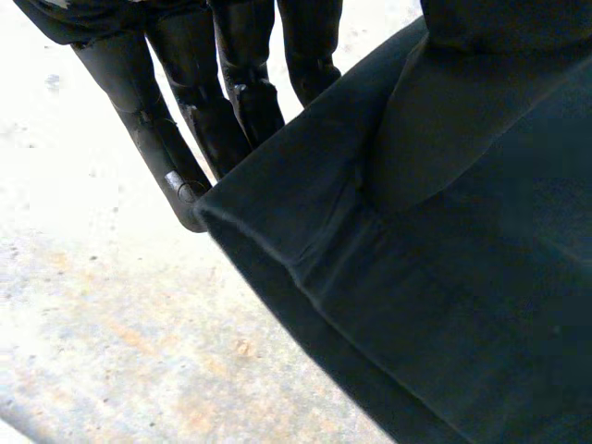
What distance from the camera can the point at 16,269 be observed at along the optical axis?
0.65 meters

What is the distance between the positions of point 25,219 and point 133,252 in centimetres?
20.1

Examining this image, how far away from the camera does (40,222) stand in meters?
0.66

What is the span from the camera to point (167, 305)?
676mm

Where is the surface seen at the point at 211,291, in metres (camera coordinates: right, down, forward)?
(-0.162, 0.126, 0.687)

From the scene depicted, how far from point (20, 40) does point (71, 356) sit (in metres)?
0.60

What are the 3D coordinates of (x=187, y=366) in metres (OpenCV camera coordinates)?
(-0.203, 0.263, 0.671)

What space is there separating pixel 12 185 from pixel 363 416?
2.568 feet

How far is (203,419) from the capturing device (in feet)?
2.18

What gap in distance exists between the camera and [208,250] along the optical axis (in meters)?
0.69

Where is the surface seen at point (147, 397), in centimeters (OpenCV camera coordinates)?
(-27.4, 31.6, 66.1)

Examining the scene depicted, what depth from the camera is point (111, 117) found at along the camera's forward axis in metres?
0.69

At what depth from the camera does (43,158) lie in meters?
0.67

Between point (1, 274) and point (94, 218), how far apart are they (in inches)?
7.27

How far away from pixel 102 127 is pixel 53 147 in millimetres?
96

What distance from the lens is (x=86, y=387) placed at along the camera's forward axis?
653 mm

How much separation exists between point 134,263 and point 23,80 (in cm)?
40.3

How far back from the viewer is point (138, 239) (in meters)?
0.68
